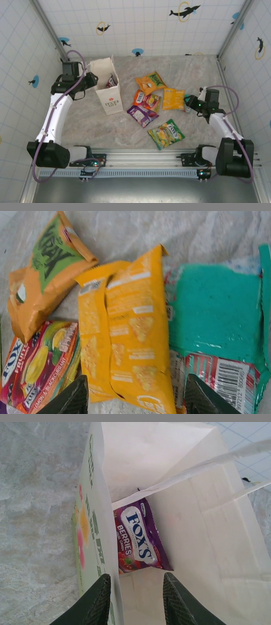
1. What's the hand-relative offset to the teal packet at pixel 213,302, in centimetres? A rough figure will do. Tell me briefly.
The teal packet at pixel 213,302 is 5 cm right, 2 cm up and 6 cm forward.
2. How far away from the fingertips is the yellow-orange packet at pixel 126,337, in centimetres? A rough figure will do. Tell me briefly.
I estimate 7 cm.
